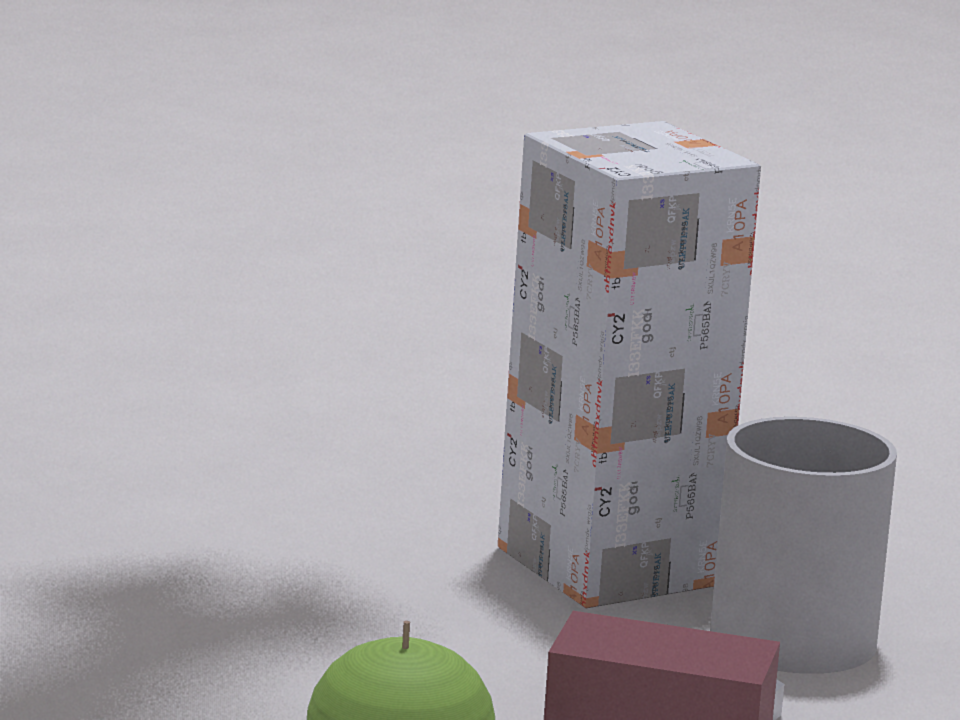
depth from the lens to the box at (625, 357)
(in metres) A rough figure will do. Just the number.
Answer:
1.4
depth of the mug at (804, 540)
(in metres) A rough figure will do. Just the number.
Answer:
1.4
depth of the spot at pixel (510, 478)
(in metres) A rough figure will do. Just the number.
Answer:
1.5
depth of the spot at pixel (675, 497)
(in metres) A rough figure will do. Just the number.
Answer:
1.4
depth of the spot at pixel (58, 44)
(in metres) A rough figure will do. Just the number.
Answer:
2.3
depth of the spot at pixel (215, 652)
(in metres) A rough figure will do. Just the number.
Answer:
1.4
